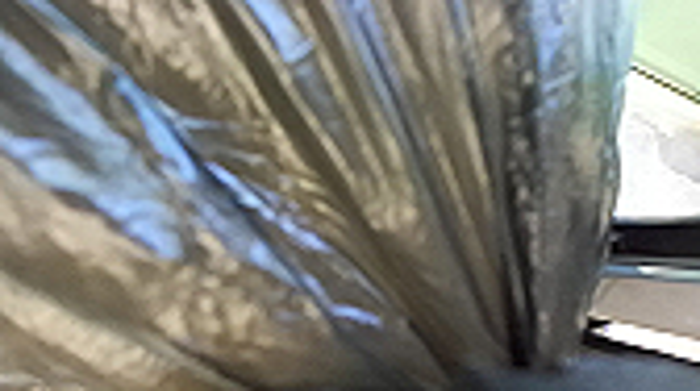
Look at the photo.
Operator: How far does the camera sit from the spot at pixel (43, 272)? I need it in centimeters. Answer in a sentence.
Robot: The camera depth at the spot at pixel (43, 272) is 8.7 cm.
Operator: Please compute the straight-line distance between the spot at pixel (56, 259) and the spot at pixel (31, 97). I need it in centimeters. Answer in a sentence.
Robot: The distance from the spot at pixel (56, 259) to the spot at pixel (31, 97) is 3.7 cm.
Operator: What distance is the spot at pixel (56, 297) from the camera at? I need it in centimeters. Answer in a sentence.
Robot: The spot at pixel (56, 297) appears at a camera distance of 8.7 cm.
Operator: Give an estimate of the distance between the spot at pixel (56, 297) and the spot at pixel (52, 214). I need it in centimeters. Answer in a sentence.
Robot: The Euclidean distance from the spot at pixel (56, 297) to the spot at pixel (52, 214) measures 1.9 cm.
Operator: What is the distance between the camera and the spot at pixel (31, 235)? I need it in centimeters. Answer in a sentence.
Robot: The spot at pixel (31, 235) lies at roughly 8.5 cm from the camera.
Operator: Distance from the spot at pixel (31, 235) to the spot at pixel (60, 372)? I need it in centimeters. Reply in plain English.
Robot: Straight-line distance, the spot at pixel (60, 372) to the spot at pixel (31, 235): 3.4 cm.
